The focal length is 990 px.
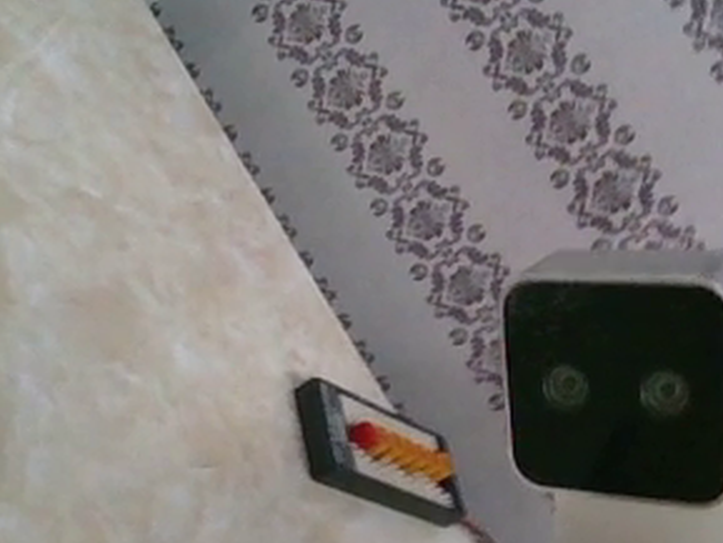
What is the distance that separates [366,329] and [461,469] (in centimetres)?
13.6

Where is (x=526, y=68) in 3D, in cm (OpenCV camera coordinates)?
(12.2, -14.7, 72.8)

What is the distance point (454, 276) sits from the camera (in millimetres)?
766

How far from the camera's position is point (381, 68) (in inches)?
30.50

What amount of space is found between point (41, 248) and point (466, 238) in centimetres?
34.4

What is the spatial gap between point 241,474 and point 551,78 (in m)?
0.371

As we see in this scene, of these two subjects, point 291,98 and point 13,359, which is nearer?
point 13,359

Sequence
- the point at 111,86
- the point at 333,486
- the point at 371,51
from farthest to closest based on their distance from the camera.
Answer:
the point at 371,51, the point at 111,86, the point at 333,486

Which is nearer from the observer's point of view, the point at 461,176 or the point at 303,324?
the point at 303,324

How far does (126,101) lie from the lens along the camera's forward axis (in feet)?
2.166

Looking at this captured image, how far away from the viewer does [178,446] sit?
0.509 meters

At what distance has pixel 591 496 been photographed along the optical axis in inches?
7.01

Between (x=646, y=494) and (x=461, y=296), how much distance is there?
0.598m

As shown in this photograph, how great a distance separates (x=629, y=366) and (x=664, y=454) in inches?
0.66

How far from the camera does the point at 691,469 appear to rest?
16.3cm

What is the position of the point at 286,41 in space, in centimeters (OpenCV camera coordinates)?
(-5.7, -17.9, 80.5)

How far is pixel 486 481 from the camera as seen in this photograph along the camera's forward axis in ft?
2.522

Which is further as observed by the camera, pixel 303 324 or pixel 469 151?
pixel 469 151

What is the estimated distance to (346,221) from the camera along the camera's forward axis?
0.798m

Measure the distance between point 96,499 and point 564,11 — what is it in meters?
0.473

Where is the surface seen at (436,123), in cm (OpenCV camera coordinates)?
(5.9, -11.0, 76.0)

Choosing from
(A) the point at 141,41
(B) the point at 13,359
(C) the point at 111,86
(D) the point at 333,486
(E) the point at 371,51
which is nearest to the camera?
(B) the point at 13,359

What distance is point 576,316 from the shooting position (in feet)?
0.552
